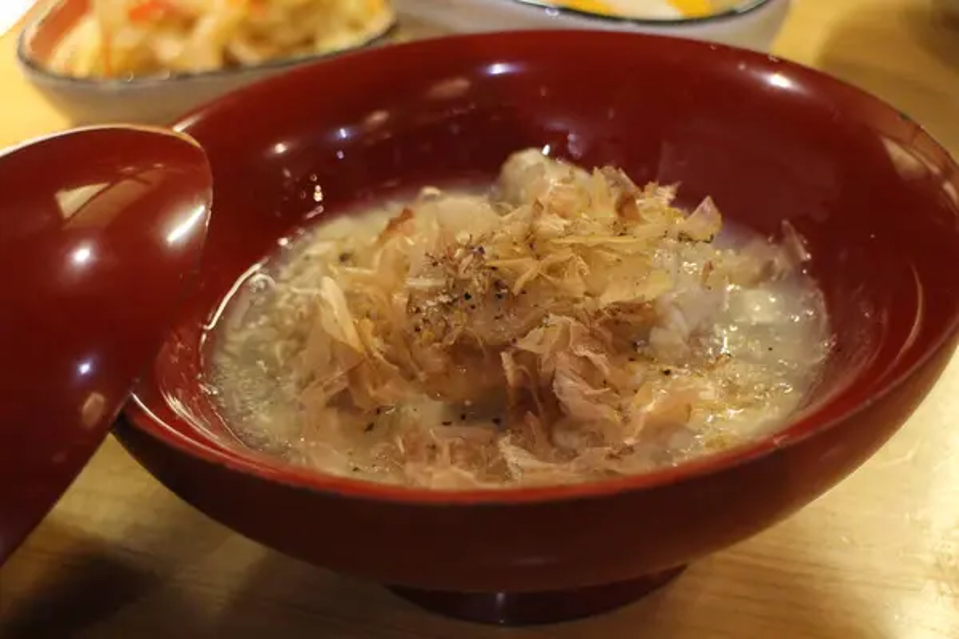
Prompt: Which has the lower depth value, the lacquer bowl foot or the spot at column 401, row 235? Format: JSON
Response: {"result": "lacquer bowl foot"}

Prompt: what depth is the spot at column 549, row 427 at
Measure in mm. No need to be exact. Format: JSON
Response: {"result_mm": 334}

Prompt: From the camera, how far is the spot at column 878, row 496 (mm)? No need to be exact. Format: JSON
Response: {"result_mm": 356}

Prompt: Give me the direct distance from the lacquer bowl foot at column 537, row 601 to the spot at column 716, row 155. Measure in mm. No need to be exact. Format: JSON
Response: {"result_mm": 129}

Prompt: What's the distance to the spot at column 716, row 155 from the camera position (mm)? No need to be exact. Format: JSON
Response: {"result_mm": 404}

